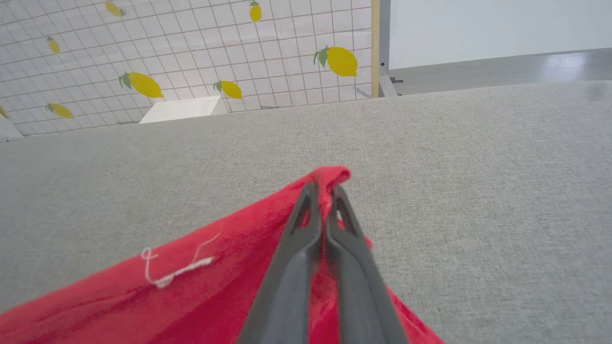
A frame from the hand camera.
Q: What's the distance from my viewpoint to the wall panel located at x=171, y=30 in cm?
A: 77.5cm
Q: Does point x=69, y=246 appear deeper in the image than point x=323, y=80? (Y/N)
A: N
Q: how far away is point x=488, y=53 from the camera in this shot
Give it in cm.
A: 94.2cm
Q: What's the depth to point x=573, y=66 in cm?
A: 94.9cm
Q: Which one is more in the foreground, point x=532, y=269 or point x=362, y=102?
A: Point x=532, y=269
Q: Measure the wall panel located at x=171, y=30 to point x=69, y=246, straight line. Give it in cm.
A: 72.2cm
Q: Estimate how far from the lens point x=443, y=110 is. Give it in cm.
A: 30.2cm
